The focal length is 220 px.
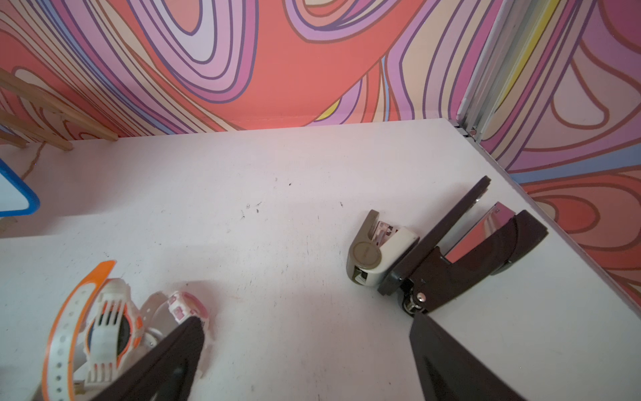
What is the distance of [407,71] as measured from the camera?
0.378 m

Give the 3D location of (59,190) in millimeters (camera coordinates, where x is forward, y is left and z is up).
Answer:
(288, 324, 11)

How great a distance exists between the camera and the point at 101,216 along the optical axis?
0.827ft

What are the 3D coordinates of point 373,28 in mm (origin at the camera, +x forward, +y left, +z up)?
(339, -94, 241)

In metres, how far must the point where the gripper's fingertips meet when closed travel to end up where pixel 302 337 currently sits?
0.081

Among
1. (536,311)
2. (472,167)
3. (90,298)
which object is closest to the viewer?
(90,298)

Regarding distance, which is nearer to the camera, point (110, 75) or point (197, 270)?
point (197, 270)

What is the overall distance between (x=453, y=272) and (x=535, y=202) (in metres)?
0.205

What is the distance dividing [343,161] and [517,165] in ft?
0.849

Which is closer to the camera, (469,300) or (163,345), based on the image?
(163,345)

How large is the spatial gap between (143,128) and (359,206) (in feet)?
1.422

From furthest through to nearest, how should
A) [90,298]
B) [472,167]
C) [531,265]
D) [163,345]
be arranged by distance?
[472,167], [531,265], [90,298], [163,345]

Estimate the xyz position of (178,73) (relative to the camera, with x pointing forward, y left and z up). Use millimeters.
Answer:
(370, 219, 195)

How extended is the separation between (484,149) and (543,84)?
105mm

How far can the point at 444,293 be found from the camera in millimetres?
171

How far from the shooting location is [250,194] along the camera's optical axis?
0.273m

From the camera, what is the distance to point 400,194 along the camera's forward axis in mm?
267

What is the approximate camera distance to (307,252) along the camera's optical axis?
21.3cm

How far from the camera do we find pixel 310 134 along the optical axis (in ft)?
1.247

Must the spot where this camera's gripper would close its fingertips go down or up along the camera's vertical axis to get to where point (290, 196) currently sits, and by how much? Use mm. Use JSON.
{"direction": "up", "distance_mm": 54}

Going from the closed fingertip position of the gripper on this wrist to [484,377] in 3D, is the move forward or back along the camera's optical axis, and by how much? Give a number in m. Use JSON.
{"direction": "back", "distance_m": 0.029}

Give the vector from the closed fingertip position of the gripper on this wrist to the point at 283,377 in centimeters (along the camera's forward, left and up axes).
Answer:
(5.3, 1.9, -5.9)

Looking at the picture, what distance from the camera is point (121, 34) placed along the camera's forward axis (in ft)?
1.092

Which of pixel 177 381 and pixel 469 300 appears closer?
pixel 177 381

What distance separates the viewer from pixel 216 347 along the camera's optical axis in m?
0.161

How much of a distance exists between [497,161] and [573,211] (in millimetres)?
122

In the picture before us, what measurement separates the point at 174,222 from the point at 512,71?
49.8 cm
